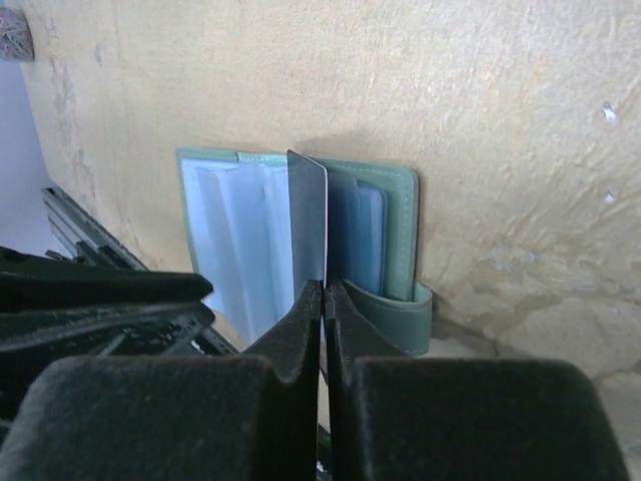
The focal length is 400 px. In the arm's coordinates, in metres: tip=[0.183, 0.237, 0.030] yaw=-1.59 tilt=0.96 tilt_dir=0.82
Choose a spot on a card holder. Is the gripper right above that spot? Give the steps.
Card holder: at (375, 190)
Spot straight below the gripper: (351, 276)
Error right in the picture ~ 0.012 m
Error up in the picture ~ 0.037 m
Picture right, in the arm's axes = (cos(yaw), sin(yaw)) = (cos(-1.59), sin(-1.59)) = (-0.019, -1.000)
Picture up, in the arm's axes = (-sin(yaw), cos(yaw)) = (1.000, -0.019)
Move = error right * picture right + error up * picture up = 0.012 * (-0.019, -1.000) + 0.037 * (1.000, -0.019) = (0.037, -0.013) m
Target = tip + move = (0.183, 0.237) + (0.037, -0.013) = (0.220, 0.224) m
Length of the move = sqrt(0.037**2 + (-0.013)**2) = 0.039 m
Lined up (within 0.02 m)? 0.039 >= 0.02, so no
